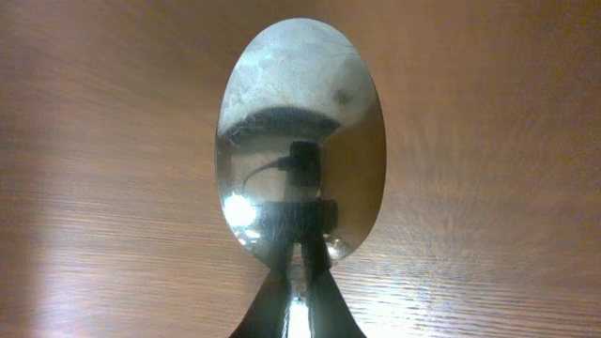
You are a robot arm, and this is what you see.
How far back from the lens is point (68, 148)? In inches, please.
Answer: 7.2 in
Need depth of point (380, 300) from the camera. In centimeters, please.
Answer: 18.1 cm
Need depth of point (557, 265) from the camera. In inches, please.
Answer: 6.7 in
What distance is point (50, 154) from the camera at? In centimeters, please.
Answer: 18.4 cm
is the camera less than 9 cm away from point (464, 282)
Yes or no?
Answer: no
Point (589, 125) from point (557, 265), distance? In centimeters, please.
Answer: 7.9 cm
